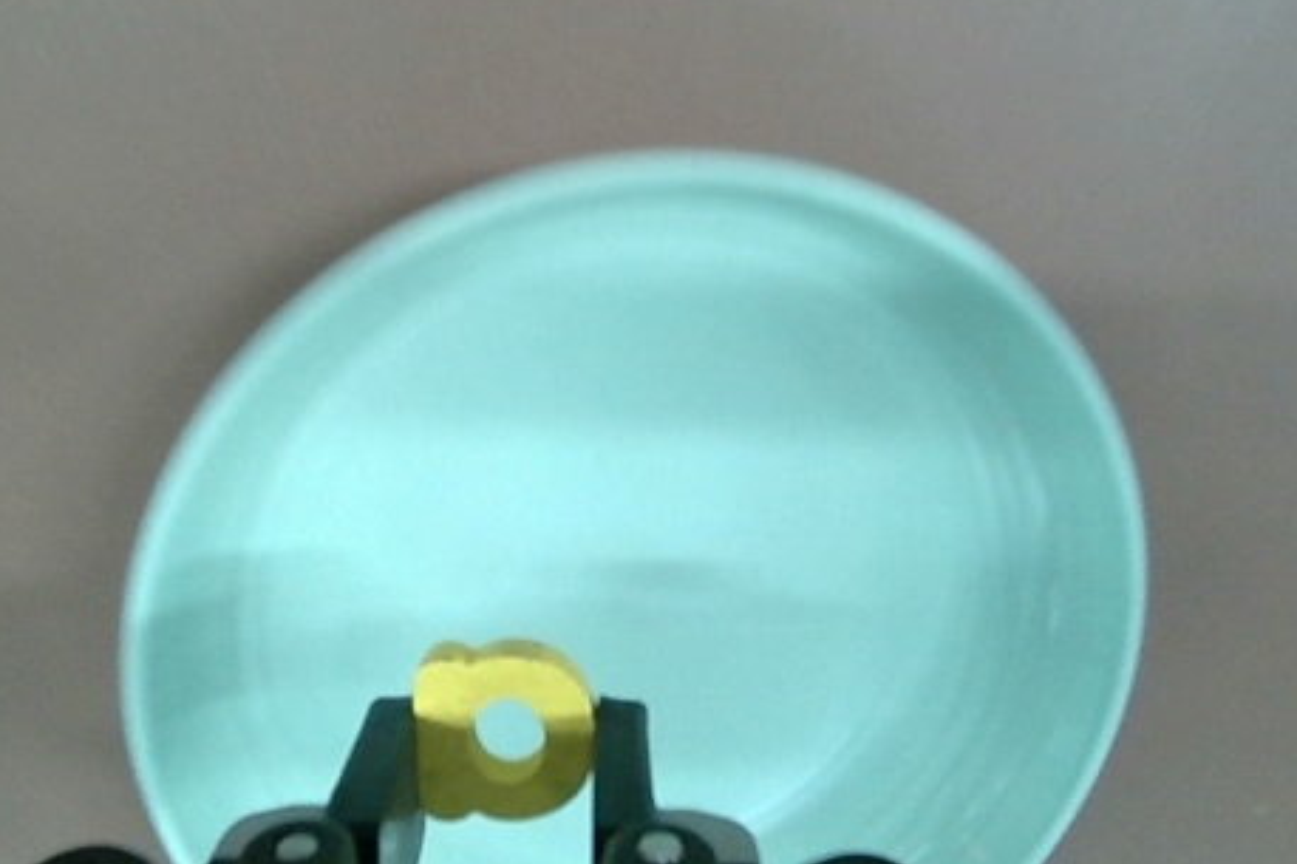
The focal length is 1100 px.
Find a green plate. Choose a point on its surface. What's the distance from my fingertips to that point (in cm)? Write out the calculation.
Where the fingertips would meet: pixel (512, 771), depth ~ 16.4 cm
Green plate: pixel (706, 423), depth ~ 22.0 cm
Forward = object depth - fingertip depth = 22.0 - 16.4 = 5.6 cm
Right of the fingertips ~ 3.5 cm
Down from the fingertips ~ -5.0 cm
Total distance = sqrt(forward**2 + right**2 + down**2) = sqrt(5.6**2 + 3.5**2 + (-5.0)**2) = 8.3 cm
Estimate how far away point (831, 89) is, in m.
0.21
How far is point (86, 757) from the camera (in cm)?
22.7
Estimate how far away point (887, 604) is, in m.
0.24
